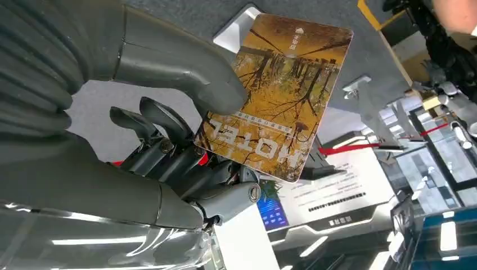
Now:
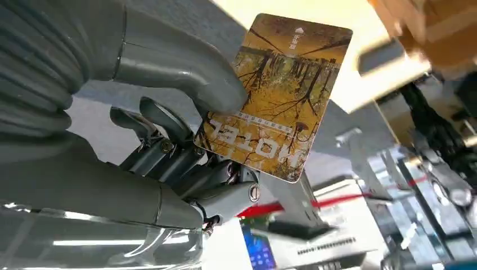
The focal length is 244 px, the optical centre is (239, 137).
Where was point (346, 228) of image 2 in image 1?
[356, 183]
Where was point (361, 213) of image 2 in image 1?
[372, 168]
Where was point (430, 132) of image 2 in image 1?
[448, 64]
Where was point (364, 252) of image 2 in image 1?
[374, 206]
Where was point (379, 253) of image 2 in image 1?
[389, 205]
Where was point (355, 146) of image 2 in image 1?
[365, 97]
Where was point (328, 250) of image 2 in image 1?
[339, 205]
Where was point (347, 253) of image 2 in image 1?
[357, 207]
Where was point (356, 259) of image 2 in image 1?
[367, 212]
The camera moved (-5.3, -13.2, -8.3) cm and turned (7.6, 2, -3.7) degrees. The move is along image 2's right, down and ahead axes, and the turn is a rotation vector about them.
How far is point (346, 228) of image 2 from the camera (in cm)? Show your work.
Match in image 1: (356, 183)
Lens distortion: small
With the camera's turn undone = (356, 183) rotated by (-7.6, -2, 3.7) degrees = (345, 224)
Shift in y = 224 − 228 = -4 px, too small to triangulate
Estimated depth ≈ 681.2 cm
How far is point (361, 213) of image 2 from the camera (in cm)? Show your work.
Match in image 1: (372, 168)
Lens distortion: small
With the camera's turn undone = (372, 168) rotated by (-7.6, -2, 3.7) degrees = (361, 209)
Shift in y = 209 − 213 = -4 px, too small to triangulate
Estimated depth ≈ 673.7 cm
